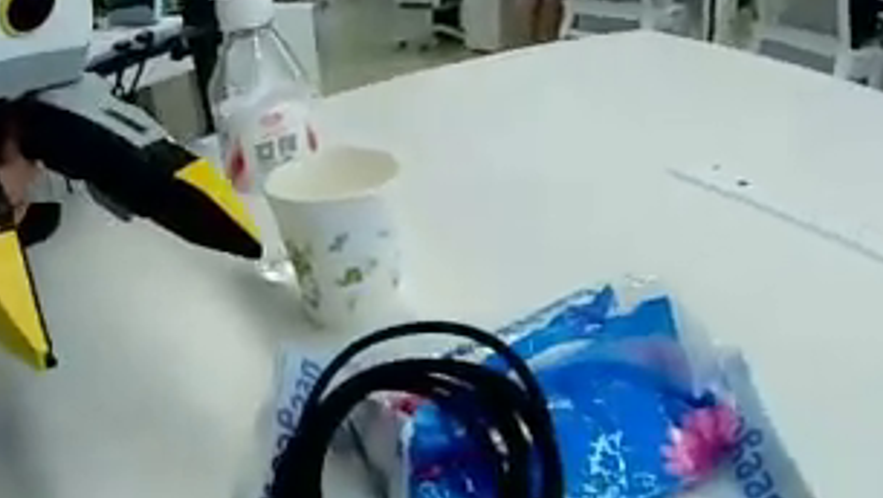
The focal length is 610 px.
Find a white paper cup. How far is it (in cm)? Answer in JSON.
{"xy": [331, 201], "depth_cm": 27.1}
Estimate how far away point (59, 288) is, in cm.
37.9
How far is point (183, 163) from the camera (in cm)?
21.7
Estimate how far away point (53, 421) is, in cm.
26.7
